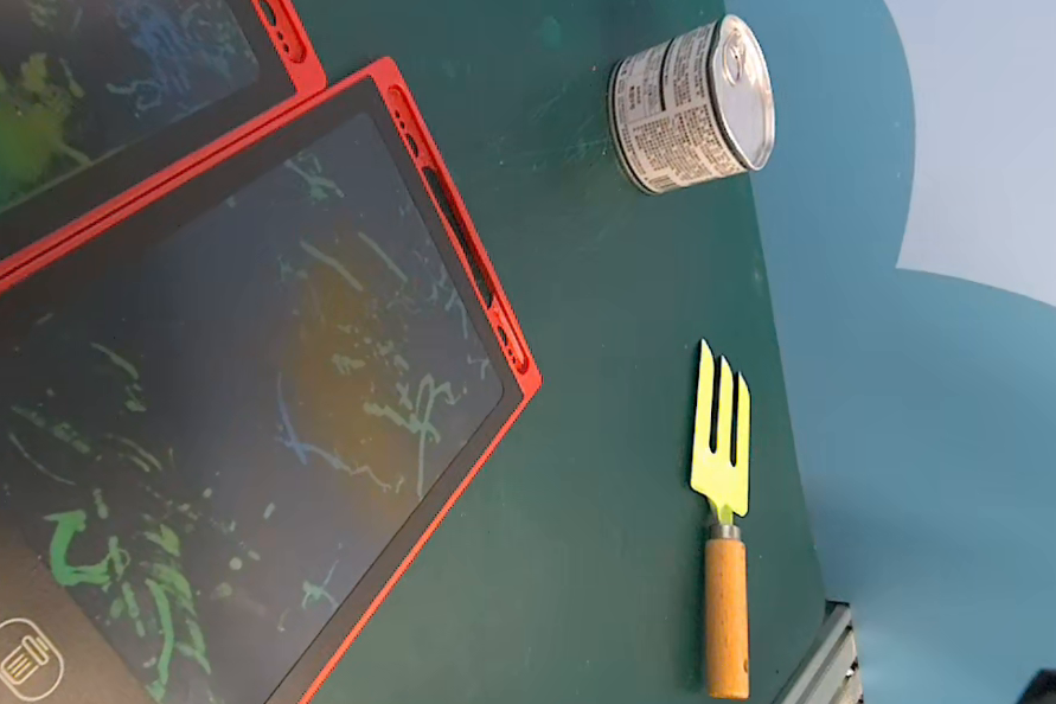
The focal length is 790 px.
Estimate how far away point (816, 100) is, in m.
0.551
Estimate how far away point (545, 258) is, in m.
0.360
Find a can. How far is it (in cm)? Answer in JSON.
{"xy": [692, 97], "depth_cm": 38.4}
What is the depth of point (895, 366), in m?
0.556
